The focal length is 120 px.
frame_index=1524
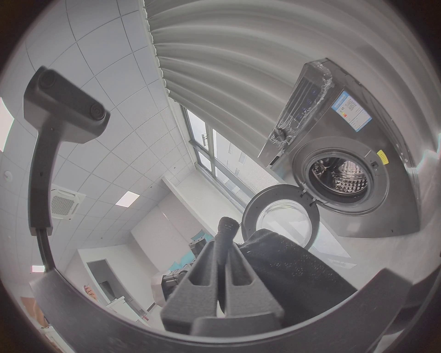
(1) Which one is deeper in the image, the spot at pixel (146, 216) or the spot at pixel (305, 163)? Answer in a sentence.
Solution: Of the two, the spot at pixel (305, 163) and the spot at pixel (146, 216), the farther is the spot at pixel (146, 216).
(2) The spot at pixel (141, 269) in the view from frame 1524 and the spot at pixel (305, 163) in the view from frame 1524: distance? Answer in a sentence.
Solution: From the spot at pixel (141, 269) in the view from frame 1524 to the spot at pixel (305, 163) in the view from frame 1524 it is 578 cm.
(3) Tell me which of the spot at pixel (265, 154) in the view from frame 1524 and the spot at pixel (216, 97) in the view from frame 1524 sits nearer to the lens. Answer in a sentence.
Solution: From the camera's viewpoint, the closer of the spot at pixel (265, 154) in the view from frame 1524 and the spot at pixel (216, 97) in the view from frame 1524 is the spot at pixel (265, 154) in the view from frame 1524.
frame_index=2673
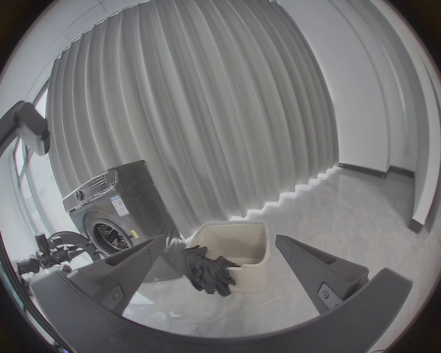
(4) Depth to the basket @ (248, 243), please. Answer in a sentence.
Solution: In camera coordinates, the basket @ (248, 243) has a depth of 64 cm.
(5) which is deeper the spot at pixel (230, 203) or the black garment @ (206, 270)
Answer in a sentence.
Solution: Given the spot at pixel (230, 203) and the black garment @ (206, 270), the farther one from the lens is the spot at pixel (230, 203).
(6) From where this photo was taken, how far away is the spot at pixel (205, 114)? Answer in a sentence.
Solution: In camera coordinates, the spot at pixel (205, 114) has a depth of 85 cm.
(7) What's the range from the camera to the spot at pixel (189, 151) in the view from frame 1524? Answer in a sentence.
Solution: The spot at pixel (189, 151) in the view from frame 1524 appears at a camera distance of 368 cm.
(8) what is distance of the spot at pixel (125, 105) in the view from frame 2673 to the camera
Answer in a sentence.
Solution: The z-distance from the camera to the spot at pixel (125, 105) in the view from frame 2673 is 67 cm.
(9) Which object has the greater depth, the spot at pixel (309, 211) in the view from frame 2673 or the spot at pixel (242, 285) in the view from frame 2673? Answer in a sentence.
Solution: Of the spot at pixel (309, 211) in the view from frame 2673 and the spot at pixel (242, 285) in the view from frame 2673, the one with the larger depth is the spot at pixel (309, 211) in the view from frame 2673.
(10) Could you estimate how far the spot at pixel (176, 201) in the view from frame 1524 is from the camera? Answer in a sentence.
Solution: The spot at pixel (176, 201) in the view from frame 1524 sits 430 cm from the camera.
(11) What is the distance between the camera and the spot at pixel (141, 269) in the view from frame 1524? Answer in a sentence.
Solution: The spot at pixel (141, 269) in the view from frame 1524 appears at a camera distance of 333 cm.
